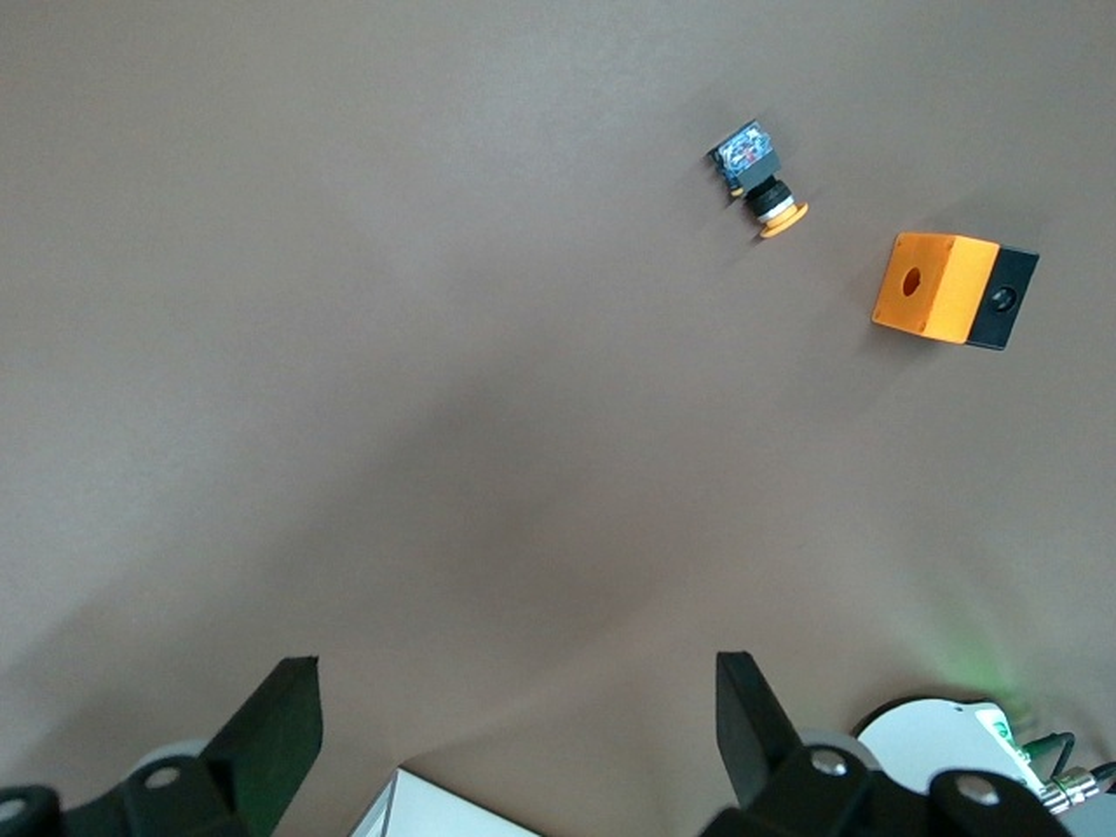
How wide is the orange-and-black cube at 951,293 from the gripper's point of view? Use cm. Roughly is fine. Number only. 10
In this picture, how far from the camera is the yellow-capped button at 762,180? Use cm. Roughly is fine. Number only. 48
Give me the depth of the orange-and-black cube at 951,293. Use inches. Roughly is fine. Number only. 18
